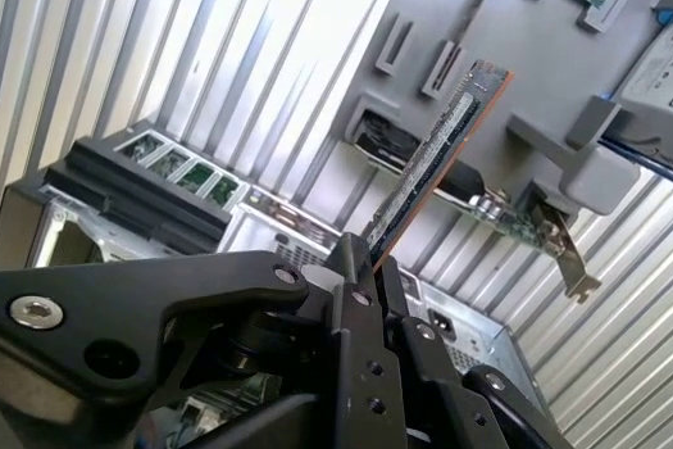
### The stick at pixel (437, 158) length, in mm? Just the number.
58

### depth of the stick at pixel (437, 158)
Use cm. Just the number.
13.3

